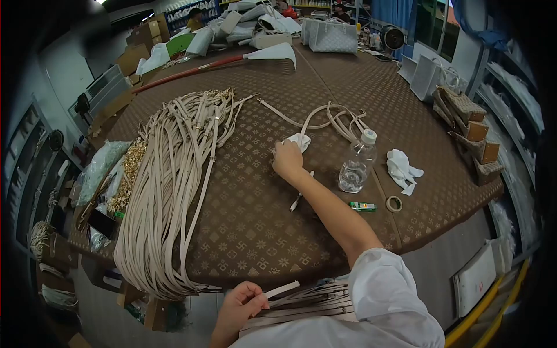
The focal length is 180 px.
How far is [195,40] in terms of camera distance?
113.9cm

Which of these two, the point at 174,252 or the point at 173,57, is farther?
the point at 173,57

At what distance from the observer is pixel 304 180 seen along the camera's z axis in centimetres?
38.3

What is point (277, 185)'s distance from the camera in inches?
18.67

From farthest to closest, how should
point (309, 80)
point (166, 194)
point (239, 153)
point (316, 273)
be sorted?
point (309, 80) > point (239, 153) > point (166, 194) > point (316, 273)

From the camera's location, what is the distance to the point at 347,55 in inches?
44.01

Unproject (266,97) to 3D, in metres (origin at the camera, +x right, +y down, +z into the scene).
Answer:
(-0.050, -0.333, 0.718)

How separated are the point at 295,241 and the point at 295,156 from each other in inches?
7.96

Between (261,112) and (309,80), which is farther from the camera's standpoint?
(309,80)

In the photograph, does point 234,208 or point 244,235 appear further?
point 234,208

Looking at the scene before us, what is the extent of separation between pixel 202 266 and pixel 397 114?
0.926 meters

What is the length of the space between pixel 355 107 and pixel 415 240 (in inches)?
21.95

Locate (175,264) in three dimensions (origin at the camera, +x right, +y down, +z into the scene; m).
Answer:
(-0.263, 0.230, 0.358)

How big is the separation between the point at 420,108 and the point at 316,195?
0.860 meters

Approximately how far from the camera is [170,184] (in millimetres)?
460

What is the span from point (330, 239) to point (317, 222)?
5.2 centimetres

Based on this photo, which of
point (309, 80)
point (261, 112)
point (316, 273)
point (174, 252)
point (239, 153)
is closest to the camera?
point (316, 273)

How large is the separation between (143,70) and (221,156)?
2.061 m

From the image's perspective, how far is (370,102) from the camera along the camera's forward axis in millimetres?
692

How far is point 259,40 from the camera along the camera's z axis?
1.085 meters

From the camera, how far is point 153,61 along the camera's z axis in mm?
1365

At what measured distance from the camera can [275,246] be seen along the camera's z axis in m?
0.384

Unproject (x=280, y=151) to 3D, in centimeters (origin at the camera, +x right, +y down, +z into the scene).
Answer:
(0.7, -5.7, 43.1)
